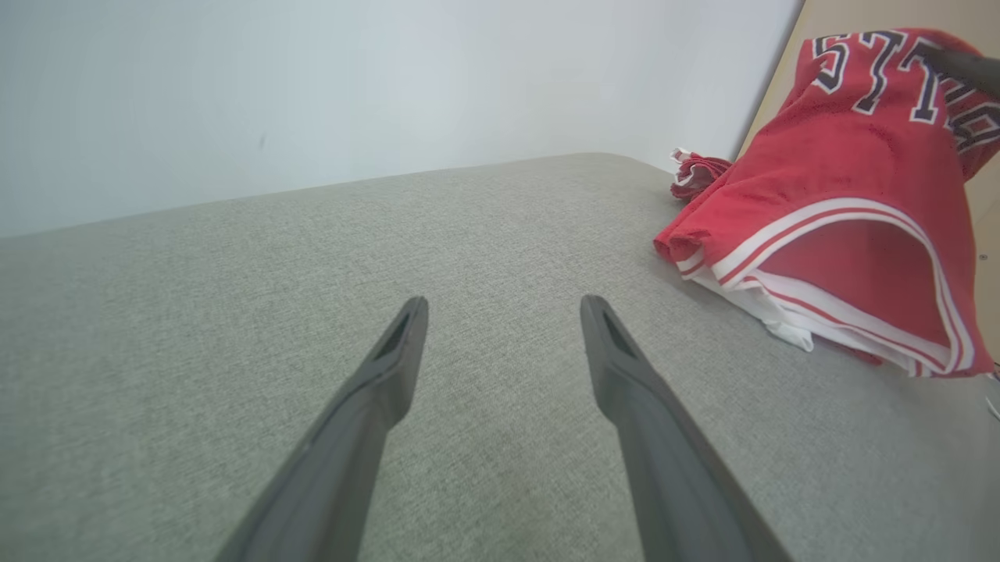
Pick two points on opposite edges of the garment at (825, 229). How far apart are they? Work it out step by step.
Actual span ≈ 20.0 cm
Opposite edges: (822, 336), (831, 36)
Span in the image = √((831 - 822)² + (336 - 36)²) = 300 px
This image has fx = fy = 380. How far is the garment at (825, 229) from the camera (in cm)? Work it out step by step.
Depth = focal length × actual span / span in the image = 380 × 20.0 / 300 = 25.3 cm
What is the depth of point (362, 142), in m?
0.51
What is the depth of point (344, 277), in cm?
21.6
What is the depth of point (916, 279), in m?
0.21
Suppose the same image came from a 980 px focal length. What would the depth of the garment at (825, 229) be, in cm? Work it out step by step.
Depth = focal length × actual span / span in the image = 980 × 20.0 / 300 = 65.3 cm
